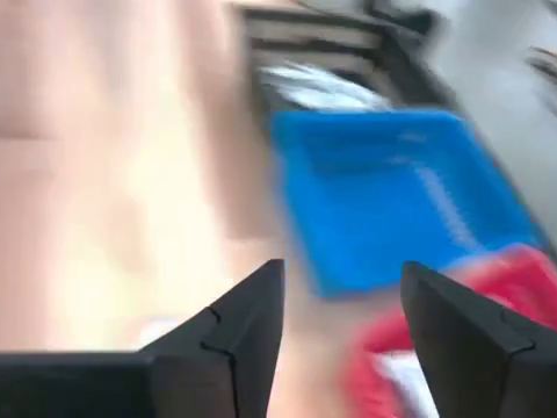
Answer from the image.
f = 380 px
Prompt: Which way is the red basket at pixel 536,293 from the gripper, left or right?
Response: right

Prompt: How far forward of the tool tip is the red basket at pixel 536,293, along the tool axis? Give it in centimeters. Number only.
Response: 11.2

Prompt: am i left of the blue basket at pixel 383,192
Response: yep

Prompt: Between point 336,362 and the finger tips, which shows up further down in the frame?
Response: point 336,362

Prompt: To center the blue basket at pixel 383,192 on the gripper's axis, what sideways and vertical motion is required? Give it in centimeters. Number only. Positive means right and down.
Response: (4.9, 3.6)

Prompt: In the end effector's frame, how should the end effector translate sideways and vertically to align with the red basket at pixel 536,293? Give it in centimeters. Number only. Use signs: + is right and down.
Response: (13.6, 7.9)

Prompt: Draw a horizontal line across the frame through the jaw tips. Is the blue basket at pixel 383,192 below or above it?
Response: above

